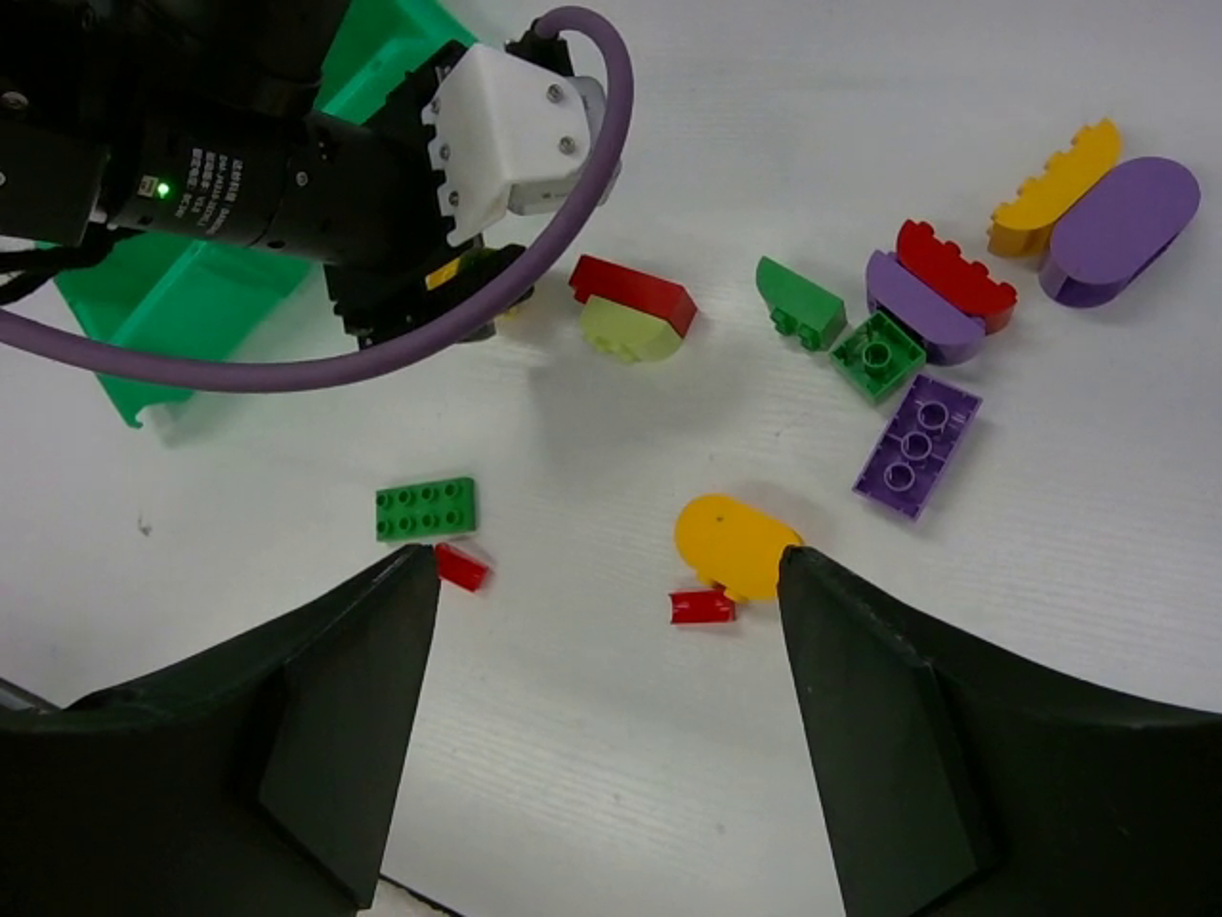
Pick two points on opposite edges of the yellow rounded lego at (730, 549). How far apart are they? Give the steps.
Physical size ≈ 3.9 cm
Opposite edges: (714, 584), (751, 509)
Size in the image = √((751 - 714)² + (584 - 509)²) = 84 px
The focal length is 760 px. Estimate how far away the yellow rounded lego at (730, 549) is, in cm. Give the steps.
Depth = focal length · physical size / size in the image = 760 · 3.9 / 84 = 35.3 cm
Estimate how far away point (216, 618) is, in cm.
49.8
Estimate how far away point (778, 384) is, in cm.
39.1
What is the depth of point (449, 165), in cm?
28.8
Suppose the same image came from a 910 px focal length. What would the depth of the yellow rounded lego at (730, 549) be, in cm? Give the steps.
Depth = focal length · physical size / size in the image = 910 · 3.9 / 84 = 42.2 cm
